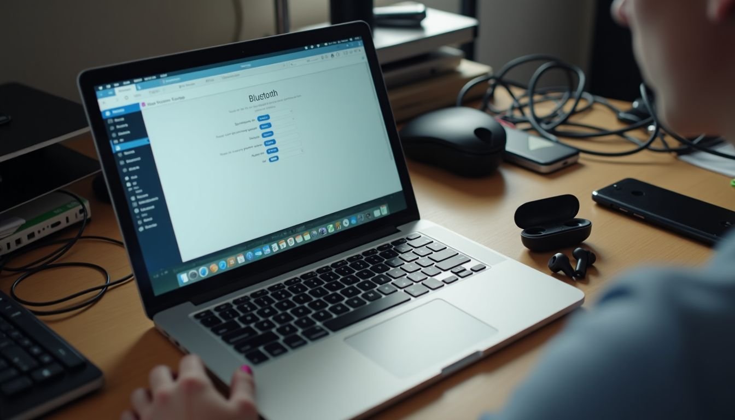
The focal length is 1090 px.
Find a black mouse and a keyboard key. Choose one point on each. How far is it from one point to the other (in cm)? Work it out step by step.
Black mouse: pixel (455, 140), depth ~ 118.9 cm
Keyboard key: pixel (366, 311), depth ~ 93.4 cm
Offset in the image plane ~ 18.9 cm
Depth offset = 118.9 - 93.4 = 25.5 cm
Straight-line distance = sqrt(offset in the image plane**2 + depth offset**2) = sqrt(18.9**2 + 25.5**2) = 31.7 cm
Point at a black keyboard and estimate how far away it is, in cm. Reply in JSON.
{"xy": [335, 296], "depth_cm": 95.3}
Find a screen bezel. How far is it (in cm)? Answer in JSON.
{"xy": [269, 262], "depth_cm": 98.6}
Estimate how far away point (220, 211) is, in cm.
96.8
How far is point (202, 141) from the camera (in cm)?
96.4
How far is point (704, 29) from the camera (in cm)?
73.1
